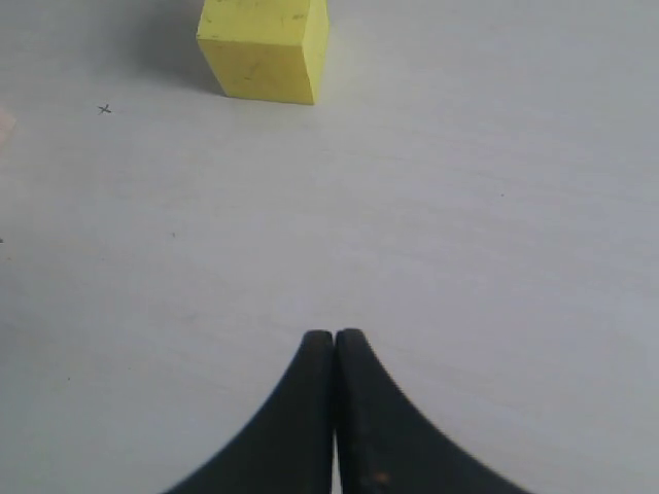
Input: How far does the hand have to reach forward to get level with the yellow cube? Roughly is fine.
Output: 19 cm
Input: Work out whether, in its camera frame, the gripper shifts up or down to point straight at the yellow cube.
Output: Up
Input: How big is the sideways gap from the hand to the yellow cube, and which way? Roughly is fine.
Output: Left 3 cm
